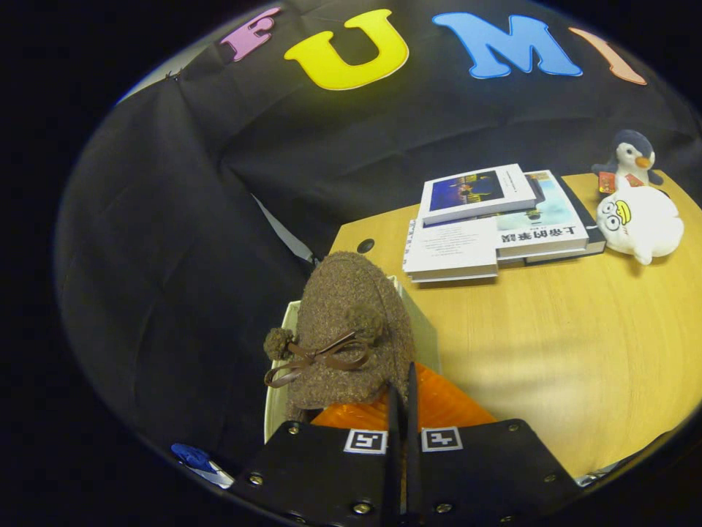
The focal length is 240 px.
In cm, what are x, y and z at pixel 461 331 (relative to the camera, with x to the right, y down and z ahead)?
(17.7, 12.8, 34.6)

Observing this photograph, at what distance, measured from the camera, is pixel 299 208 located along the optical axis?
93.8cm

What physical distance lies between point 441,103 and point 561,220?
0.46 meters

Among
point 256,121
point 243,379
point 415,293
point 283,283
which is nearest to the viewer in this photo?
point 415,293

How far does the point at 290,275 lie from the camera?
106.6cm

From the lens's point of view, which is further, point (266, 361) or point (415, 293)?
point (266, 361)

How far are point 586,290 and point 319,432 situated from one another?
420 millimetres

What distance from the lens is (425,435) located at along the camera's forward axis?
6.0 cm

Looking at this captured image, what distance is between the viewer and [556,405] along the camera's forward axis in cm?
17.3

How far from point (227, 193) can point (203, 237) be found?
0.728 ft

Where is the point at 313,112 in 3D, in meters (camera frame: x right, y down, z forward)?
(-0.146, -0.519, 0.586)

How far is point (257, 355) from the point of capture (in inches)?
33.48

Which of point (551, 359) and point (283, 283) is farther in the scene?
point (283, 283)

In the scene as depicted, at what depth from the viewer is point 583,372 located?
6.86 inches

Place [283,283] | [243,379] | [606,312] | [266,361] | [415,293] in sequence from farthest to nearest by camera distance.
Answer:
[283,283]
[266,361]
[243,379]
[415,293]
[606,312]

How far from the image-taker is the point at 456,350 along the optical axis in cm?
32.8

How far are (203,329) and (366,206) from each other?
765 millimetres

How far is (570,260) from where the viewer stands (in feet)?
0.94

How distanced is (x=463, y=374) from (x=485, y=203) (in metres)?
0.35

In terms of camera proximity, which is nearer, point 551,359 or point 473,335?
point 551,359

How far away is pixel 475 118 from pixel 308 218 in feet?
2.42

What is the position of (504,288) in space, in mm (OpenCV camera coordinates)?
(257, 47, 343)

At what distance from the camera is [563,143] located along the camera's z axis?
1.263ft
